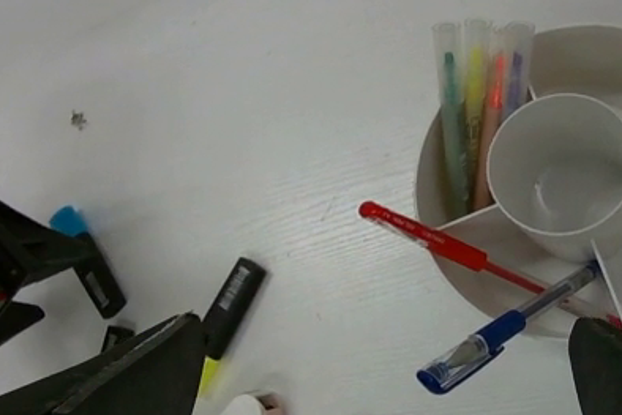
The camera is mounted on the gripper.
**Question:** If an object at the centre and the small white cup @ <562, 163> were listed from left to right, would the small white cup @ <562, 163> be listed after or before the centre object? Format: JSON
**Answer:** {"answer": "after"}

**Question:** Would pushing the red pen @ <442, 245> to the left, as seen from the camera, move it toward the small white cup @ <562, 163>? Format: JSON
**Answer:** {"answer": "no"}

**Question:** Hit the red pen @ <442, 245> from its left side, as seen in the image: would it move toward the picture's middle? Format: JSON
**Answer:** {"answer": "no"}

